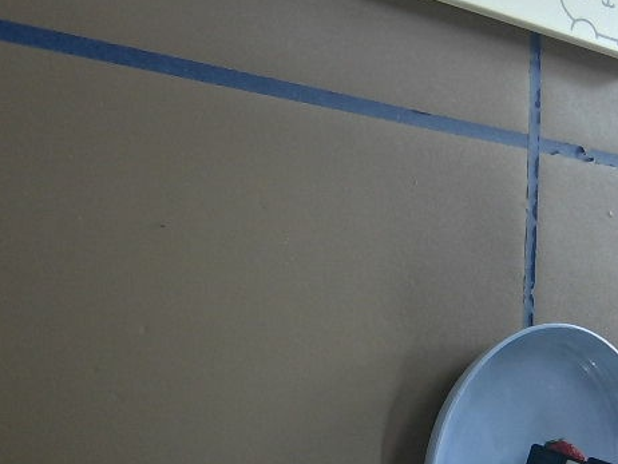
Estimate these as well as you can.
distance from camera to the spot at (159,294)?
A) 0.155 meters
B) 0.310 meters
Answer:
B)
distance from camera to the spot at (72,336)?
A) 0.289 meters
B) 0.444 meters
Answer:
A)
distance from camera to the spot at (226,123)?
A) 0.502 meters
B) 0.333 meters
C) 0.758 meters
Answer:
B)
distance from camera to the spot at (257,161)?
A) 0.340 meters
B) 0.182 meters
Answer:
A)
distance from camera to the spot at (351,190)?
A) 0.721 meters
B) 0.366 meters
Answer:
B)
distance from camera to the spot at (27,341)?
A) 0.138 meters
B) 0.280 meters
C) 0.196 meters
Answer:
B)
